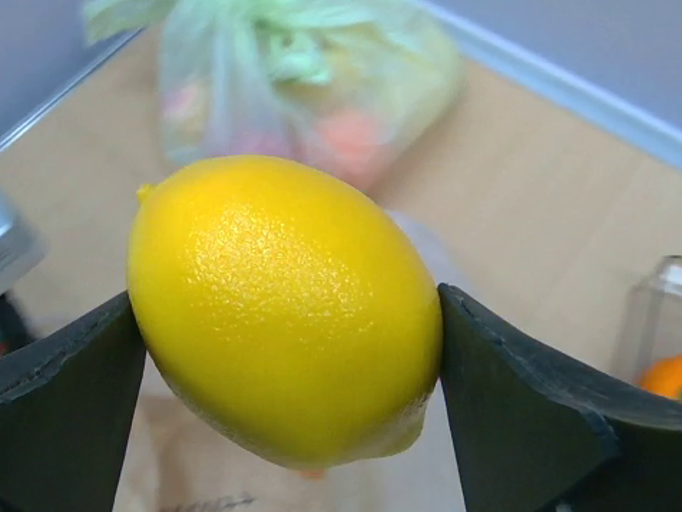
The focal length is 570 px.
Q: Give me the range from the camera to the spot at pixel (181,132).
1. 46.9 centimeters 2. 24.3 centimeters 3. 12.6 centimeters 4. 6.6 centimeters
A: 1.
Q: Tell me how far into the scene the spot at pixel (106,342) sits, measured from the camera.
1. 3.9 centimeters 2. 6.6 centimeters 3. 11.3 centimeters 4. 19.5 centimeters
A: 3.
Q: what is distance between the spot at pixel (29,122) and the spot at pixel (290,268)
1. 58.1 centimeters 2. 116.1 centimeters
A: 1.
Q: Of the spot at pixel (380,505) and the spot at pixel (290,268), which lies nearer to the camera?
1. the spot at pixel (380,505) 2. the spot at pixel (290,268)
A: 2.
